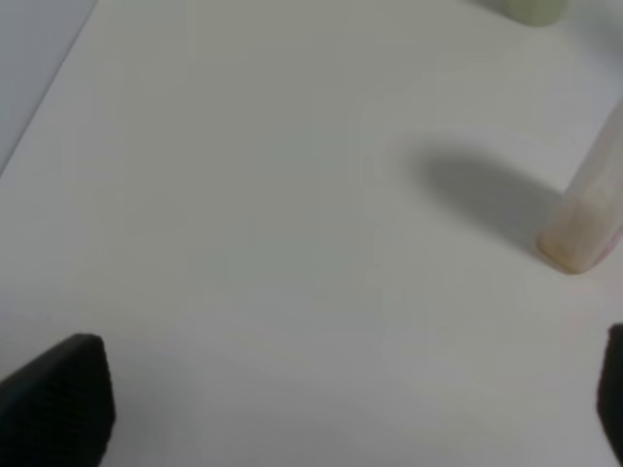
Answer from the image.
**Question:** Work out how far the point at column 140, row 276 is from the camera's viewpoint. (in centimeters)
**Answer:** 36.2 cm.

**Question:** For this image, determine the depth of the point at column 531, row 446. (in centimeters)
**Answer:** 30.0 cm.

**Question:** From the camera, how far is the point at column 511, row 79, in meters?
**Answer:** 0.495 m.

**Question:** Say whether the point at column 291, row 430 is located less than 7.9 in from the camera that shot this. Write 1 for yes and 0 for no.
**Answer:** 0

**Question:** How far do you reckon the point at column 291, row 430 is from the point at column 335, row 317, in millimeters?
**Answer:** 71 mm.

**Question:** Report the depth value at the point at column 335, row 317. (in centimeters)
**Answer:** 34.5 cm.

